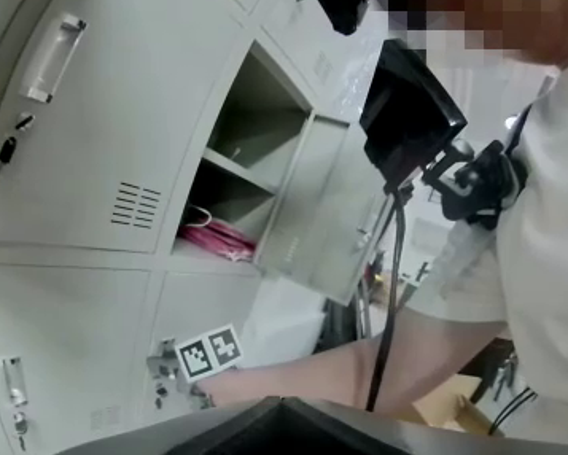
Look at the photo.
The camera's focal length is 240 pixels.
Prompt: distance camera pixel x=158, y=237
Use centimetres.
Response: about 37.7 centimetres

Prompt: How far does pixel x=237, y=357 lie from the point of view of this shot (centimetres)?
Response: about 34.7 centimetres

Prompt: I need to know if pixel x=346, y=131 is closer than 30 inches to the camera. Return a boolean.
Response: true

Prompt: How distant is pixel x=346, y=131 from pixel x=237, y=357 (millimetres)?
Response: about 552 millimetres

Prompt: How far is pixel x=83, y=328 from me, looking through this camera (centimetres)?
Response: about 29.2 centimetres

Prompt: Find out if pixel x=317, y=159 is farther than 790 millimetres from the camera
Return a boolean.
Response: false

